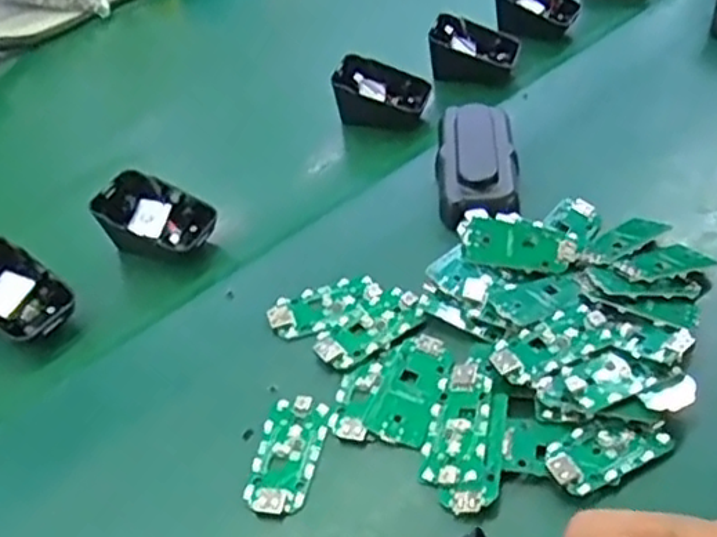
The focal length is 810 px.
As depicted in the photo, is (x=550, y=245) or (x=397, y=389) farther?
(x=550, y=245)

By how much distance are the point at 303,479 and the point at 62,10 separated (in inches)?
22.95

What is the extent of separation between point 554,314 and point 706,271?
101 mm

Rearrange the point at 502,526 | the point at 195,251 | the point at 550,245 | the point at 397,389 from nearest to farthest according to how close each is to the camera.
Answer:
the point at 502,526 → the point at 397,389 → the point at 550,245 → the point at 195,251

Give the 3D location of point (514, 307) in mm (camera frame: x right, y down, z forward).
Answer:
(86, 21, 442)

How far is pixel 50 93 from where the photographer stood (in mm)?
795

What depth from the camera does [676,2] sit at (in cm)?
69.2

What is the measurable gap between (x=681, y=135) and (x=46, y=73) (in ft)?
1.882

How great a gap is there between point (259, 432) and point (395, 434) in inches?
2.75

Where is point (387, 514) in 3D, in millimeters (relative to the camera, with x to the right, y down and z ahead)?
(14, 115, 382)

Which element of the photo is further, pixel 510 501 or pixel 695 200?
pixel 695 200

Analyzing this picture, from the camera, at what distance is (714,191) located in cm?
50.6

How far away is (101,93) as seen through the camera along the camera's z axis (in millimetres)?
812

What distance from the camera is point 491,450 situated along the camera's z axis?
1.277ft

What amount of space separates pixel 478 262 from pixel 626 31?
0.334 meters

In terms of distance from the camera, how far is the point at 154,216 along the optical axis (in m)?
0.535

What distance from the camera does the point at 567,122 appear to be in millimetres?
588

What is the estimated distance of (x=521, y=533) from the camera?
1.235 feet

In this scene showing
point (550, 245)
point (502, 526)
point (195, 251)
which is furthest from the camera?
point (195, 251)

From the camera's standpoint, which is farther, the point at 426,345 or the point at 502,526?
the point at 426,345

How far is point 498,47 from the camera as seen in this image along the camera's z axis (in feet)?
2.065

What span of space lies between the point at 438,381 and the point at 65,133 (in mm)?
533

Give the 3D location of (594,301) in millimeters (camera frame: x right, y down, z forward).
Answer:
(127, 18, 427)
